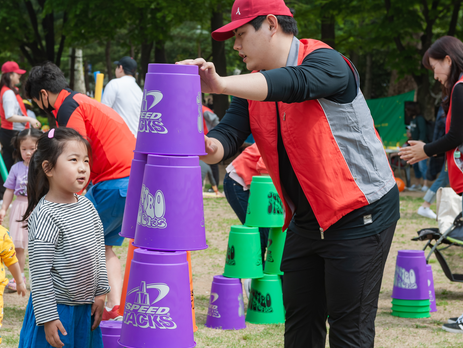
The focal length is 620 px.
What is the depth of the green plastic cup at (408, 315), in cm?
529.3
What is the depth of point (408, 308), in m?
5.30
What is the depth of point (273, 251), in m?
5.21
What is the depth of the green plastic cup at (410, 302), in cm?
530.1
